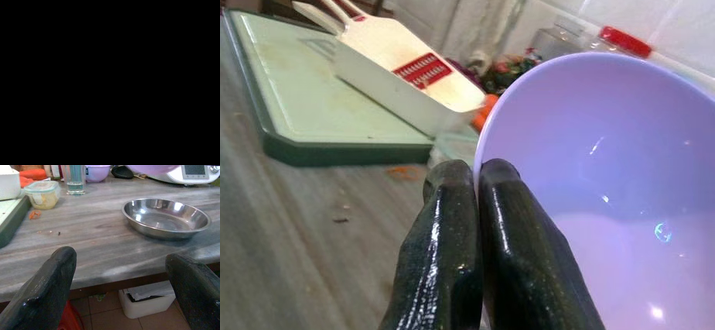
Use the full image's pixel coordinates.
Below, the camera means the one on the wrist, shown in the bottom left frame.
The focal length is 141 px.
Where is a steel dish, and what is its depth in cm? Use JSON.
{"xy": [166, 216], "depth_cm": 30.0}
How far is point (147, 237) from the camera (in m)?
0.240
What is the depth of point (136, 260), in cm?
19.4
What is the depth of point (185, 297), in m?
0.077
